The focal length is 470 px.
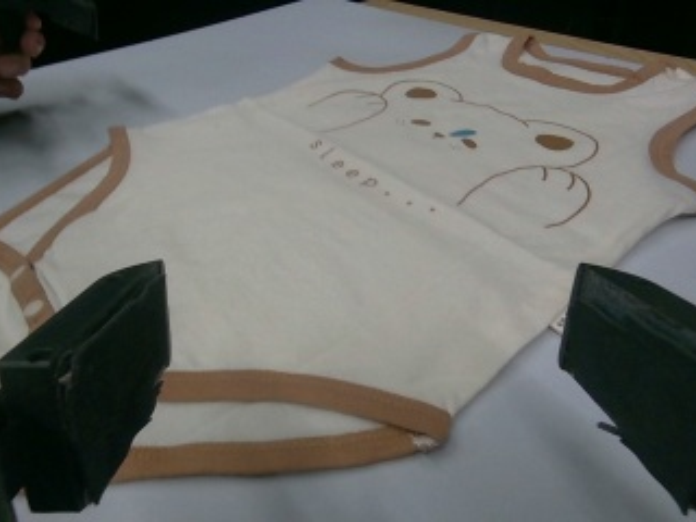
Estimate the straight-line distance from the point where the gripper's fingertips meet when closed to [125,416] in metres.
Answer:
0.06

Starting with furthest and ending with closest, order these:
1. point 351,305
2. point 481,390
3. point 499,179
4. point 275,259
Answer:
point 499,179 → point 275,259 → point 351,305 → point 481,390

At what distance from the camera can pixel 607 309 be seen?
8.4cm

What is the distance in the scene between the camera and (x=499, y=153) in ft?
0.93

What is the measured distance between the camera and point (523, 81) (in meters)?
0.36

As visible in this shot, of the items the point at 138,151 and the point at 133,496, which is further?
the point at 138,151

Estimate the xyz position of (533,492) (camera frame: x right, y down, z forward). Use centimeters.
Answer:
(5.3, 6.7, 13.9)

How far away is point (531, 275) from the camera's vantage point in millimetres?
205

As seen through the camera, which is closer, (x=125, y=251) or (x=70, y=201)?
(x=125, y=251)

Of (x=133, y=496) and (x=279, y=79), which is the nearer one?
(x=133, y=496)

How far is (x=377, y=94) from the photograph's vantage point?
36.5 cm

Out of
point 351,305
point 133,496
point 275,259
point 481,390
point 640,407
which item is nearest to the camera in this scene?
point 640,407

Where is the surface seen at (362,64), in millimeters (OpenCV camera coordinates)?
(12, -174, 418)

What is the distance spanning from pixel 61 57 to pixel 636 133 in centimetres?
57.8

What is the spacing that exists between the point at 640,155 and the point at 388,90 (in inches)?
7.02

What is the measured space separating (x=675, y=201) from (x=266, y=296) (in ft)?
0.66

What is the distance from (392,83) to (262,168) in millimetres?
153

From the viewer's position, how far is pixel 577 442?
5.92 inches

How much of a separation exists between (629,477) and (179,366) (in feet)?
0.49

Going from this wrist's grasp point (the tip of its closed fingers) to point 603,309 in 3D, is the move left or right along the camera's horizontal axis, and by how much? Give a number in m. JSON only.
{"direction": "right", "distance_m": 0.043}

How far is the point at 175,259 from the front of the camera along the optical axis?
223mm

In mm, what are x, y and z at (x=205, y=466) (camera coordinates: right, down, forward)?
(-45, 64, 144)

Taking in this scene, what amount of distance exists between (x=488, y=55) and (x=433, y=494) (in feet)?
1.25

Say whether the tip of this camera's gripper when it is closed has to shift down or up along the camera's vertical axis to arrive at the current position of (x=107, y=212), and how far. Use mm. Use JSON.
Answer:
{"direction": "up", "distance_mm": 36}

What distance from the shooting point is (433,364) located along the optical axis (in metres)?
0.17

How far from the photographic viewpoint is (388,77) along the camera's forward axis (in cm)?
38.9

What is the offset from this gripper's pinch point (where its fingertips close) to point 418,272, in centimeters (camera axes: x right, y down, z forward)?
(2.9, -0.3, 9.5)
